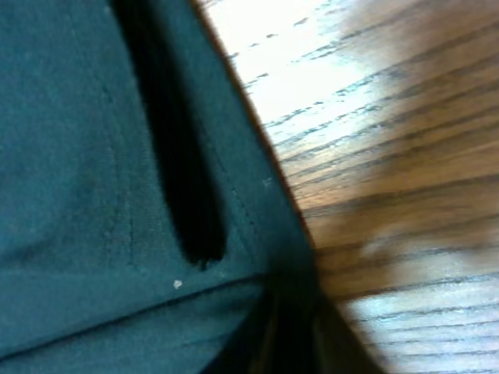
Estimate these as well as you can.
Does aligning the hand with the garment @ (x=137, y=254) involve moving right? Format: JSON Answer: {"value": false}
